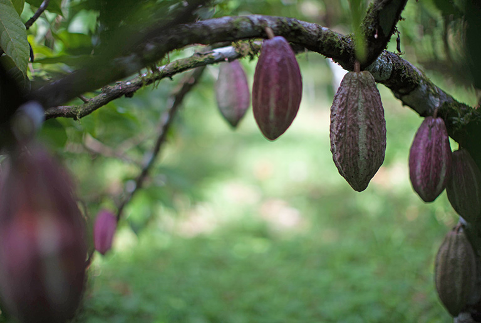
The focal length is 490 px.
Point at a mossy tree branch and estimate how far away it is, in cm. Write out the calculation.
Pixel: (296, 34)
Edges: (33, 93), (478, 115)
Apparent size = √((478 - 33)² + (115 - 93)²) = 446 px
True size ≈ 69.9 cm
Depth = focal length · true size / apparent size = 490 · 69.9 / 446 = 76.8 cm
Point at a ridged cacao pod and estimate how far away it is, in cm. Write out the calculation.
Pixel: (357, 130)
Edges: (357, 72), (359, 191)
Apparent size = √((359 - 357)² + (191 - 72)²) = 119 px
True size ≈ 17.7 cm
Depth = focal length · true size / apparent size = 490 · 17.7 / 119 = 72.9 cm
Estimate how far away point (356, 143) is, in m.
0.73
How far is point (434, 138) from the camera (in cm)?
89.0
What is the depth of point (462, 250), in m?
1.01
